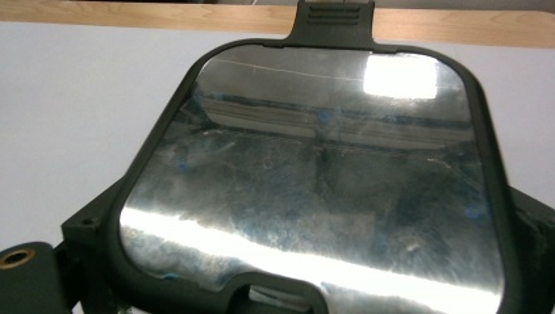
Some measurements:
(1) how far pixel x=149, y=114 from pixel x=392, y=25
Report lengths in metres.
Solution: 0.242
(2) Answer this for the image: pixel x=149, y=114 closer to the camera than pixel x=129, y=49?
Solution: Yep.
(3) Camera distance of pixel x=50, y=154 in metres?
Solution: 0.186
(4) Need depth of pixel x=535, y=104 from the camera. Report lengths in metres.
Solution: 0.176
(5) Tell me which of pixel x=392, y=25 and pixel x=140, y=71 sits nearer to the lens.
Solution: pixel x=140, y=71
(6) In this picture, how far from the camera is pixel x=55, y=154 in metres?
Solution: 0.186
(7) Work out how far pixel x=535, y=104 is from pixel x=50, y=154. Report lengths in metres.
Solution: 0.311
